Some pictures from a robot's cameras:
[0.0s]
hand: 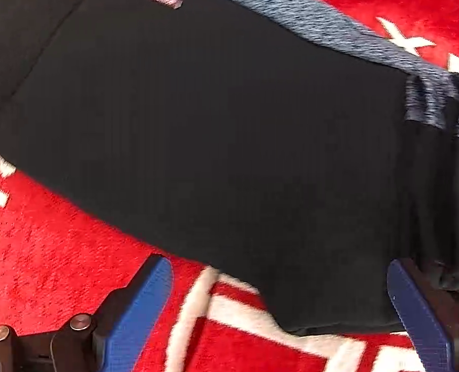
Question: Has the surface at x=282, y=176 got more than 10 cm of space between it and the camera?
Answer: Yep

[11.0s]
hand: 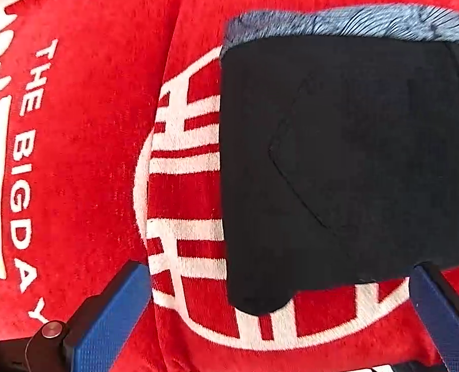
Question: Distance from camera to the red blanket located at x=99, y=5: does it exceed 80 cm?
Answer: Nope

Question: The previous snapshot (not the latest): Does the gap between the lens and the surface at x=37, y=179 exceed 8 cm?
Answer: Yep

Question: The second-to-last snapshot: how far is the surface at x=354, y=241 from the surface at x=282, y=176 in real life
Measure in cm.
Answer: 5.5 cm

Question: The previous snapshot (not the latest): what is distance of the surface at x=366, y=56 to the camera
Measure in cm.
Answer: 19.5 cm

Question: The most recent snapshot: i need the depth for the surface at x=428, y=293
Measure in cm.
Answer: 8.5 cm

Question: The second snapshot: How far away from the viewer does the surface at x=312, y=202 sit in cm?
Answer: 17.4 cm

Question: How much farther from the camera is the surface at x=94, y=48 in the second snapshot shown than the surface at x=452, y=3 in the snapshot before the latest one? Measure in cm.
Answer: 11.7 cm

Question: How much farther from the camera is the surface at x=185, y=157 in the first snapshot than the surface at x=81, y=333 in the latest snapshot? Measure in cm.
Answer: 9.3 cm

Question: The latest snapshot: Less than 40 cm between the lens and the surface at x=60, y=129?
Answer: Yep

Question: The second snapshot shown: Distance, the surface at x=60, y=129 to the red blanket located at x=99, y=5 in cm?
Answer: 17.3 cm

